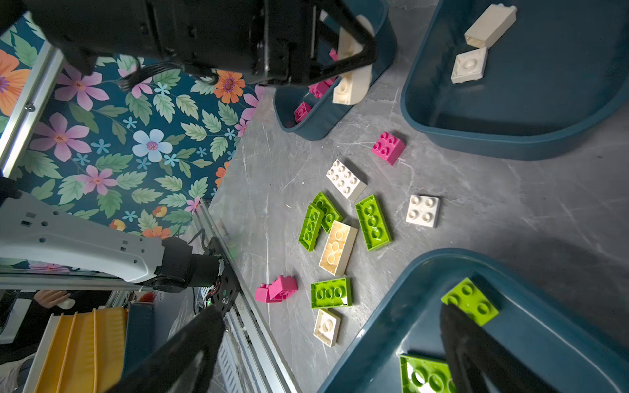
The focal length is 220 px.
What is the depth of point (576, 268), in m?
0.17
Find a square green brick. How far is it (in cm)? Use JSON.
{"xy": [466, 296], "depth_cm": 19.1}
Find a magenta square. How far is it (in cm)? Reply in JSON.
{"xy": [390, 146], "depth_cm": 29.4}
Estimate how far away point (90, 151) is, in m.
0.55
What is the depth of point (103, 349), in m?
0.56
